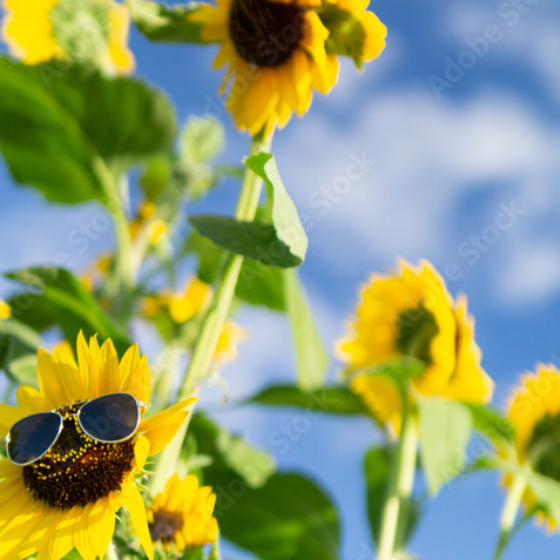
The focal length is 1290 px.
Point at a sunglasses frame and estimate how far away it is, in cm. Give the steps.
Pixel: (78, 424)
Endpoints: (5, 446), (148, 403)
Apparent span = sqrt((148 - 5)^2 + (446 - 403)^2) = 149 px
Actual span ≈ 12.5 cm
Distance from the camera = focal length * actual span / apparent span = 1290 * 12.5 / 149 = 108.2 cm
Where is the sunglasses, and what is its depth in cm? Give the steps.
Pixel: (88, 419)
Endpoints: (5, 444), (148, 405)
Apparent span = sqrt((148 - 5)^2 + (444 - 405)^2) = 148 px
Actual span ≈ 12.1 cm
Distance from the camera = focal length * actual span / apparent span = 1290 * 12.1 / 148 = 105.5 cm
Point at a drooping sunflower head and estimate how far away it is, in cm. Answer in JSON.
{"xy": [68, 465], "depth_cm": 106.4}
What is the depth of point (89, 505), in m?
1.064
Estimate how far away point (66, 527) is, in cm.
105.9
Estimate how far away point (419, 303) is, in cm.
188.7
